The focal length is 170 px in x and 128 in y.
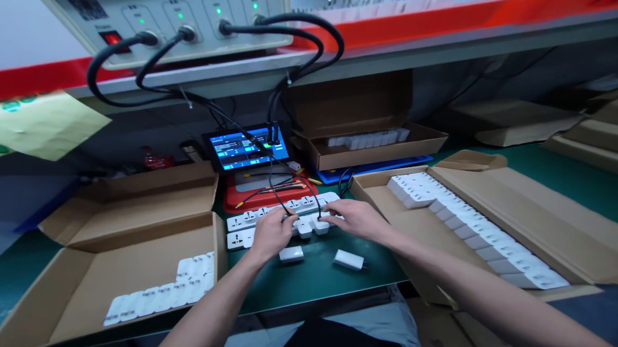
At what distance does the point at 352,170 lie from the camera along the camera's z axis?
2.158 feet

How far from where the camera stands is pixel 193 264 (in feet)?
1.201

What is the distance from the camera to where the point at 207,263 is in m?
0.372

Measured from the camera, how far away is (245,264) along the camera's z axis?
291 millimetres

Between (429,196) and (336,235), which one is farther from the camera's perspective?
(429,196)

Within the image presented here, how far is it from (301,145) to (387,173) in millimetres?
386

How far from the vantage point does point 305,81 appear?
13.26 inches

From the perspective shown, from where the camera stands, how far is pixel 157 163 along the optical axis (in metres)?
0.587

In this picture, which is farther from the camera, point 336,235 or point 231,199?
point 231,199

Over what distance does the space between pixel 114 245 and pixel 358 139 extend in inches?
38.82

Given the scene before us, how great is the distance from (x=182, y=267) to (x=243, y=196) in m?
0.291

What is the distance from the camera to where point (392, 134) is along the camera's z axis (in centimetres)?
76.8

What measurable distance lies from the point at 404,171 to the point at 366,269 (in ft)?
1.317

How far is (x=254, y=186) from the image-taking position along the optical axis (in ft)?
1.964

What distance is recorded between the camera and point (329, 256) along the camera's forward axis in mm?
447

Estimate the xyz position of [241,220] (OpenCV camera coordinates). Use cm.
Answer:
(-20.8, 19.1, 48.9)

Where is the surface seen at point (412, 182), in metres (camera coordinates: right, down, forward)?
(0.319, 0.041, 0.587)

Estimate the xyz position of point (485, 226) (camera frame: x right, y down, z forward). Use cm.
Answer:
(41.9, 17.1, 47.2)

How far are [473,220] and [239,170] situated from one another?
0.735m

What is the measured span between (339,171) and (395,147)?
209mm
